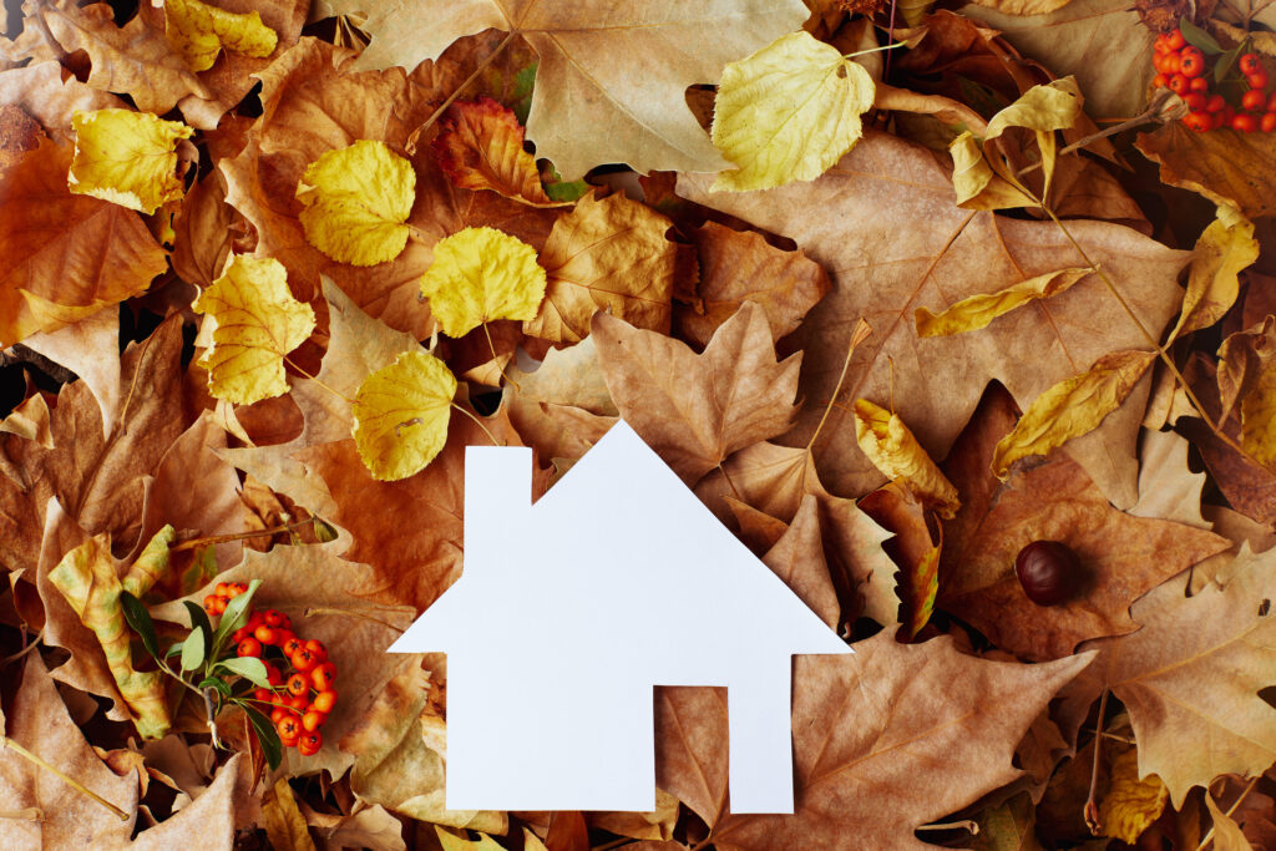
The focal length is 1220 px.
Question: How wide is the orange berry cluster at [294, 688], for grasping purposes?
Answer: 37 millimeters

Question: Estimate how far from the lens the yellow-green leaf at [110, 623] is.
Answer: 536 millimeters

Question: Can the hand, opened 43 millimeters, get around the curled dry leaf at [699, 388]? (yes/no)
Answer: No

Question: Set the gripper width for the yellow-green leaf at [110, 623]: how wide is it?
Answer: 43 millimeters

Question: Distance of the orange berry cluster at [294, 688] relative to the white paper house cutout at [603, 636]?
Answer: 138 millimeters

Question: Estimate how far from the lens the white paper house cutout is.
Answer: 516 millimeters

Question: What depth would a depth sensor at the camera report for the orange berry cluster at [294, 688]?
Answer: 529 millimeters

